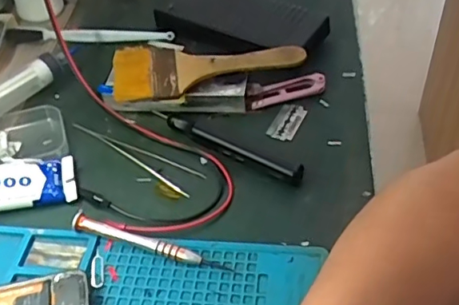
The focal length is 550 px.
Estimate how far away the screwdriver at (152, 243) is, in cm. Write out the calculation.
Opposite edges: (74, 214), (232, 272)
Real size across the line of sight ≈ 11.4 cm
Size in pixels = √((232 − 74)² + (272 − 214)²) = 168 px
Depth = focal length × real size / size in pixels = 550 × 11.4 / 168 = 37.3 cm
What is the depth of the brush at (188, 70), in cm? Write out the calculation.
Opposite edges: (113, 72), (306, 58)
Real size across the line of sight ≈ 16.8 cm
Size in pixels = √((306 − 113)² + (72 − 58)²) = 194 px
Depth = focal length × real size / size in pixels = 550 × 16.8 / 194 = 47.6 cm
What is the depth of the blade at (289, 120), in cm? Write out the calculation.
Opposite edges: (297, 104), (276, 139)
Real size across the line of sight ≈ 3.4 cm
Size in pixels = √((297 − 276)² + (139 − 104)²) = 41 px
Depth = focal length × real size / size in pixels = 550 × 3.4 / 41 = 45.6 cm
